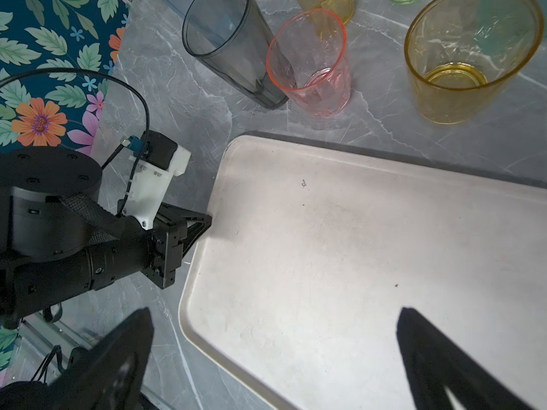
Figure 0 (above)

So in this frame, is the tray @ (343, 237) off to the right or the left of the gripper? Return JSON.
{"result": "right"}
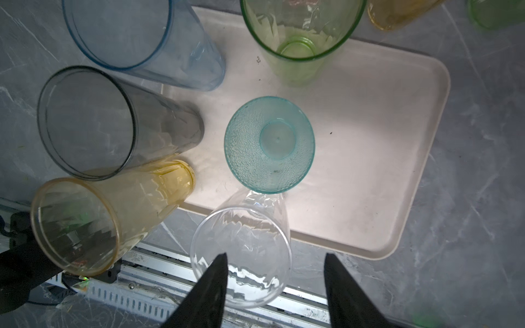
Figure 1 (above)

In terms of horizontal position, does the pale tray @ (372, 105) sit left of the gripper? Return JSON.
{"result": false}
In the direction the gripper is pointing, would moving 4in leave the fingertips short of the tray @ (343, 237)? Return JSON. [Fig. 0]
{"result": true}
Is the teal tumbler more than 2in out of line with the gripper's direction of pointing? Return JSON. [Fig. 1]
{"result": false}
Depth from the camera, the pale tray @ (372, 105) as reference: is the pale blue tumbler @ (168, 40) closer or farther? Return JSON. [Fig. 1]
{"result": "closer"}
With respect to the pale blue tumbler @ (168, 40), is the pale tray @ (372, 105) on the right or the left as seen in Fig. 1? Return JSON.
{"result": "right"}
